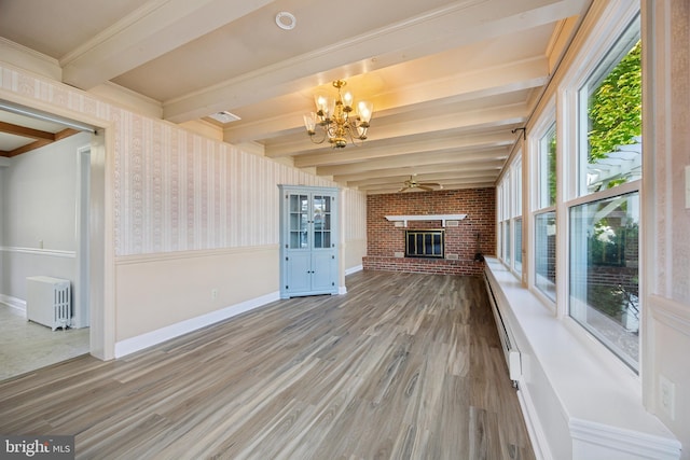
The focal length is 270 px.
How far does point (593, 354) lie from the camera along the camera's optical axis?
4.70ft

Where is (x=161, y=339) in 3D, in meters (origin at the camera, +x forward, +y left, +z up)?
(2.85, 1.96, -1.17)

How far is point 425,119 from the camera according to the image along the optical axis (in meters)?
3.11

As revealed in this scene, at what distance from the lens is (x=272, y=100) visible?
279cm

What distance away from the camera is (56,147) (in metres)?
3.56

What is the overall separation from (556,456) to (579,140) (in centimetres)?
179

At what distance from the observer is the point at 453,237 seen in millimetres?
7379

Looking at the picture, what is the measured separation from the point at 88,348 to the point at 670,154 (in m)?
4.37

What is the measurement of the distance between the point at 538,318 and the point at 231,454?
218 centimetres

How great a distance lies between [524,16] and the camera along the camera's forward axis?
1.43m

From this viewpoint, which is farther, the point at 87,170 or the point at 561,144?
the point at 87,170

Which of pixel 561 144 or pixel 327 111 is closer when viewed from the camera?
pixel 561 144

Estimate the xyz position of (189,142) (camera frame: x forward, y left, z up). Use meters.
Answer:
(3.17, 1.84, 1.03)

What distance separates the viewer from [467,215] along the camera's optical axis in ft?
23.7

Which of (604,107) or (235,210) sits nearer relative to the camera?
(604,107)

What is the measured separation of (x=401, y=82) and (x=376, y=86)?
230mm

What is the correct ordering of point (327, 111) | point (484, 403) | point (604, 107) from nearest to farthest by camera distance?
point (604, 107)
point (484, 403)
point (327, 111)

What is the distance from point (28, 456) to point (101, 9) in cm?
254

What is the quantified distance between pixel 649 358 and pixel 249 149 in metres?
4.30

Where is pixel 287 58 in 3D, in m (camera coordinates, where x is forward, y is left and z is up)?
(2.04, 0.44, 1.31)

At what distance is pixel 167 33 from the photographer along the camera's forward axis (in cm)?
160

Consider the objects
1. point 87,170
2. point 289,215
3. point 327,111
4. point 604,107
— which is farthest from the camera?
point 289,215

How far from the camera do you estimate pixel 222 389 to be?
2014mm
